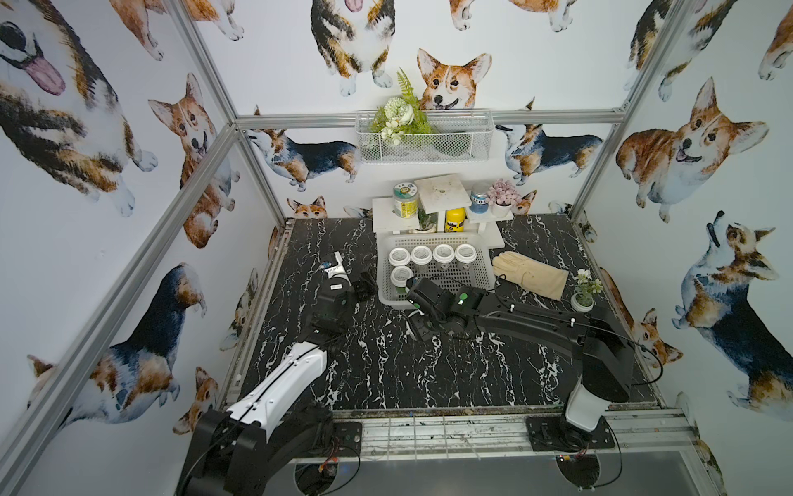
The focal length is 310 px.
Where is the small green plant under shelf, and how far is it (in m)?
(426, 220), 1.124 m
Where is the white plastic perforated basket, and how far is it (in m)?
(482, 273), 0.987 m
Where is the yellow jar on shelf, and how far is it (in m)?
(455, 220), 1.099 m
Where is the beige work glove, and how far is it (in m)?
(522, 268), 1.077 m
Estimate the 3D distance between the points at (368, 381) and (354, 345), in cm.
11.5
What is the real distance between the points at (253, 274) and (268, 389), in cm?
68.4
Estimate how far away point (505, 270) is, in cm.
107.0
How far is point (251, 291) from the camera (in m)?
1.055
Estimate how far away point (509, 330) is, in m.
0.539
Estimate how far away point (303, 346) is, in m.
0.580
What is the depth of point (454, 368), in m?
0.865
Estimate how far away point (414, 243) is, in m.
1.061
